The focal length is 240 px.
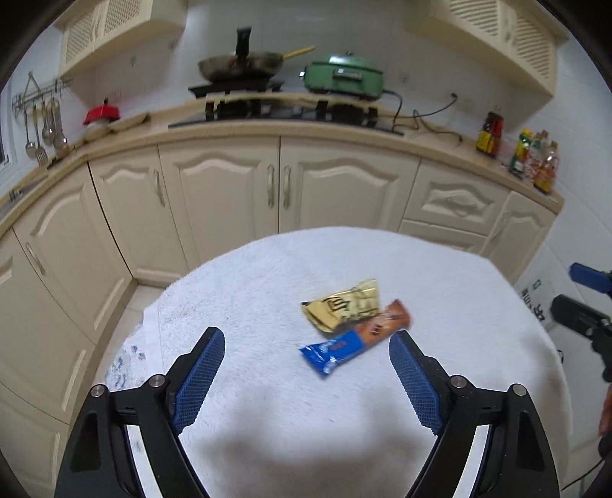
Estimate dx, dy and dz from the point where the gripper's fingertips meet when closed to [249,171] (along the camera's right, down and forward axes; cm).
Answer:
(-17.1, -31.9, 54.2)

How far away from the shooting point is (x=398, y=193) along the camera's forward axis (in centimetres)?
70.4

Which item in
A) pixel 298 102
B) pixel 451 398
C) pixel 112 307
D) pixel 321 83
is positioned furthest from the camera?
pixel 112 307

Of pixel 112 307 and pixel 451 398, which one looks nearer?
pixel 451 398

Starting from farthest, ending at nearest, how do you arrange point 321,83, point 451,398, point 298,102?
point 298,102 > point 321,83 > point 451,398

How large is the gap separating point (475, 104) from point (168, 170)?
153.0 cm

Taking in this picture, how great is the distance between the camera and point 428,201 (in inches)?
28.19

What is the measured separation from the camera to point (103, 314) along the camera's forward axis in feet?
2.567

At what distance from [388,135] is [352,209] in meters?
0.269

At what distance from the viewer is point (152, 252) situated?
2.873 ft

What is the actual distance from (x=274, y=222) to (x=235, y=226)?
0.467 ft

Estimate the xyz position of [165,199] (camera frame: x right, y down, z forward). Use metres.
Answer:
(-0.502, -0.235, 0.724)

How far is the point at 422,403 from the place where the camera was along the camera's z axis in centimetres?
7.0

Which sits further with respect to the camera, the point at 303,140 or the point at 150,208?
the point at 150,208

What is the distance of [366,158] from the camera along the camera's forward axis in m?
0.639

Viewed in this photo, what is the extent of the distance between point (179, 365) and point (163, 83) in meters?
1.454

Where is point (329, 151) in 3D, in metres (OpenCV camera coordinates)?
(0.066, -0.326, 0.630)

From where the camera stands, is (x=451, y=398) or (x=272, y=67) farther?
(x=272, y=67)

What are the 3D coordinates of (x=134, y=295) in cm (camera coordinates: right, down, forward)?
(-89.3, 15.7, 100.3)

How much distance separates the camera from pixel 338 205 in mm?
745

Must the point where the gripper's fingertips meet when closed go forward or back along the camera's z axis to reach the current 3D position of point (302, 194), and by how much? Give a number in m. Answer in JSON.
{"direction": "forward", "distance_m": 0.593}

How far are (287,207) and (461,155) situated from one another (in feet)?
2.127

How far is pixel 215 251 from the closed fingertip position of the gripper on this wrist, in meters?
0.825

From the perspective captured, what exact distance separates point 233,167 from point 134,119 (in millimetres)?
794

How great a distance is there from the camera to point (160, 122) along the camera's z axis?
2.400ft

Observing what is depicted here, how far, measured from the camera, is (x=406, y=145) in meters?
0.597

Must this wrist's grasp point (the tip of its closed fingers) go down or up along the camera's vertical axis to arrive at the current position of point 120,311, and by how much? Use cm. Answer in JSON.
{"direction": "down", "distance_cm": 19.2}
